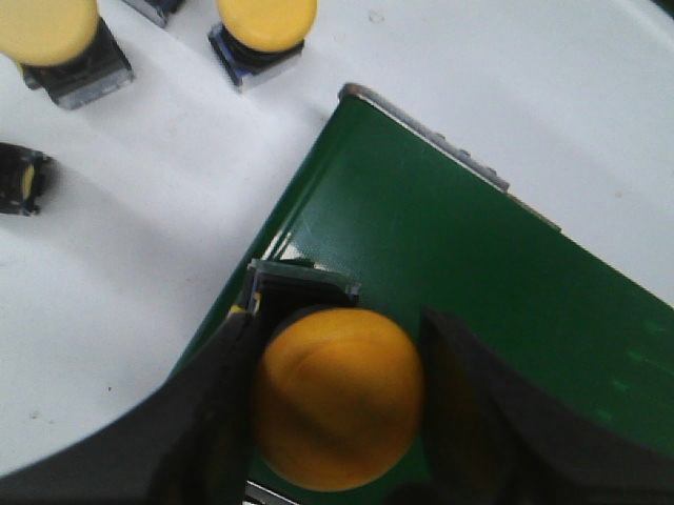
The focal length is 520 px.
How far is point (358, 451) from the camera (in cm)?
10.5
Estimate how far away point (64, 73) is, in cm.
20.6
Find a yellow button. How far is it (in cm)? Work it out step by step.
Pixel: (265, 25)
Opposite edges: (225, 26), (311, 26)
Apparent size = 311 − 225 = 86 px
Actual size ≈ 3.2 cm
Depth = focal length × actual size ÷ apparent size = 520 × 3.2 ÷ 86 = 19.3 cm
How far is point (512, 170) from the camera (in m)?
0.299
